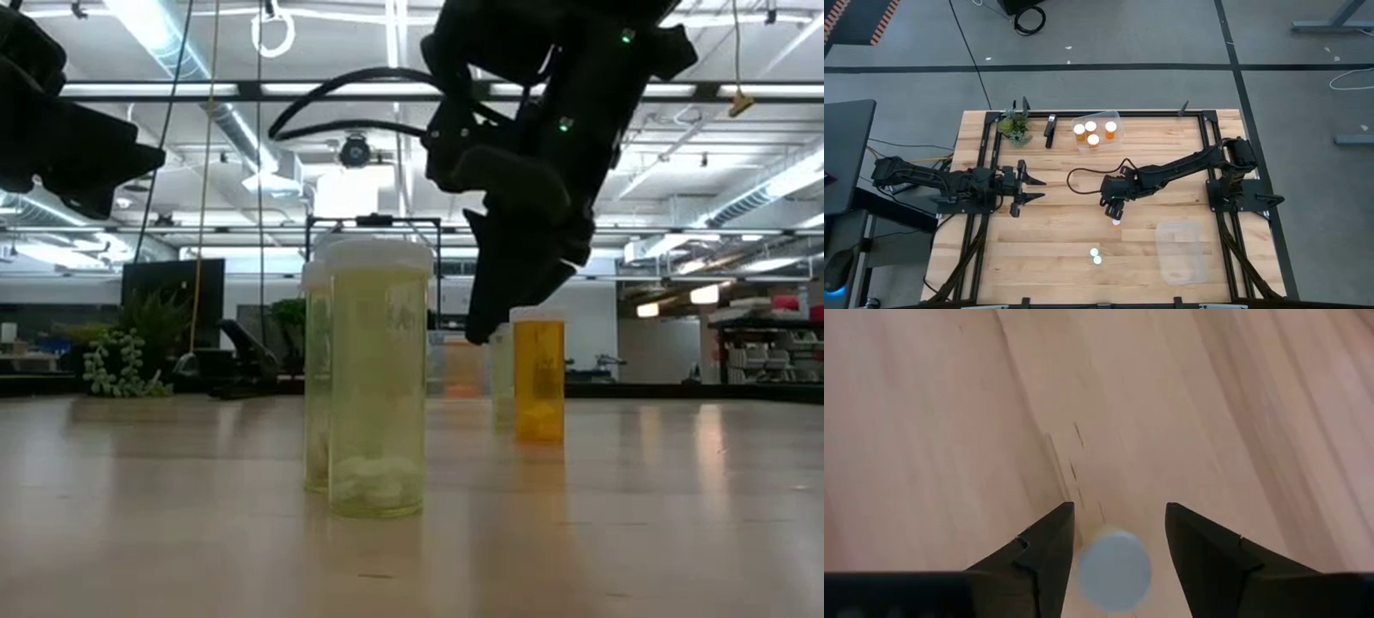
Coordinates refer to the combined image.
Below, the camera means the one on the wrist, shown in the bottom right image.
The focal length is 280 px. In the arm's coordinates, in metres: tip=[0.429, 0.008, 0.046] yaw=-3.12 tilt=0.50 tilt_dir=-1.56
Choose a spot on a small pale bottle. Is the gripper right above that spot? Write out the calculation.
Small pale bottle: at (1115, 568)
Where the gripper would land: (1115, 509)
Offset right in the image ≈ -0.004 m
Offset up in the image ≈ -0.020 m
Image right, in the arm's axes = (cos(yaw), sin(yaw)) = (cos(-3.12), sin(-3.12)) = (-1.000, -0.022)
Image up, in the arm's axes = (-sin(yaw), cos(yaw)) = (0.022, -1.000)
Move = offset right × image right + offset up × image up = -0.004 × (-1.000, -0.022) + (-0.020) × (0.022, -1.000) = (0.004, 0.020) m
Goal = tip + move = (0.429, 0.008) + (0.004, 0.020) = (0.433, 0.028) m
Distance to move = √(0.004² + 0.020²) = 0.02040 m
Lined up (within 0.02 m)? 0.02040 ≥ 0.02, so no
